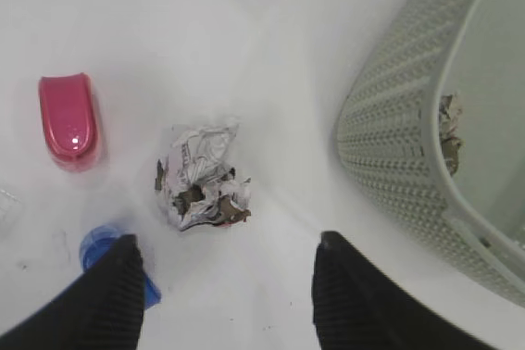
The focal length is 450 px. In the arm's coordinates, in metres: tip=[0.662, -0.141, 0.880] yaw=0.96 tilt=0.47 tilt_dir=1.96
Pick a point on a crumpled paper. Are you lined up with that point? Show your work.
Crumpled paper: at (203, 177)
Where the gripper would land: (177, 206)
Offset right in the picture ≈ 0.011 m
Offset up in the picture ≈ 0.012 m
Picture right, in the arm's axes = (cos(yaw), sin(yaw)) = (cos(0.96), sin(0.96)) = (0.574, 0.819)
Picture up, in the arm's axes = (-sin(yaw), cos(yaw)) = (-0.819, 0.574)
Move = offset right × picture right + offset up × picture up = 0.011 × (0.574, 0.819) + 0.012 × (-0.819, 0.574) = (-0.004, 0.016) m
Target = tip + move = (0.662, -0.141) + (-0.004, 0.016) = (0.658, -0.125) m
Distance to move = √((-0.004)² + 0.016²) = 0.016 m
Lined up (within 0.02 m)? 0.016 < 0.02, so yes
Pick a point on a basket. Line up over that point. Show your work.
Basket: at (394, 114)
Where the gripper would land: (177, 206)
Offset right in the picture ≈ 0.070 m
Offset up in the picture ≈ 0.037 m
Picture right, in the arm's axes = (cos(yaw), sin(yaw)) = (cos(0.96), sin(0.96)) = (0.574, 0.819)
Picture up, in the arm's axes = (-sin(yaw), cos(yaw)) = (-0.819, 0.574)
Move = offset right × picture right + offset up × picture up = 0.070 × (0.574, 0.819) + 0.037 × (-0.819, 0.574) = (0.010, 0.079) m
Target = tip + move = (0.662, -0.141) + (0.010, 0.079) = (0.672, -0.062) m
Distance to move = √(0.010² + 0.079²) = 0.080 m
Lined up to begin with (within 0.02 m)? 0.080 ≥ 0.02, so no
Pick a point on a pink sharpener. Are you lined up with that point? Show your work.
Pink sharpener: at (69, 119)
Where the gripper would land: (177, 206)
Offset right in the picture ≈ -0.041 m
Offset up in the picture ≈ 0.036 m
Picture right, in the arm's axes = (cos(yaw), sin(yaw)) = (cos(0.96), sin(0.96)) = (0.574, 0.819)
Picture up, in the arm's axes = (-sin(yaw), cos(yaw)) = (-0.819, 0.574)
Move = offset right × picture right + offset up × picture up = -0.041 × (0.574, 0.819) + 0.036 × (-0.819, 0.574) = (-0.053, -0.013) m
Target = tip + move = (0.662, -0.141) + (-0.053, -0.013) = (0.609, -0.154) m
Distance to move = √((-0.053)² + (-0.013)²) = 0.055 m
Lined up (within 0.02 m)? 0.055 ≥ 0.02, so no
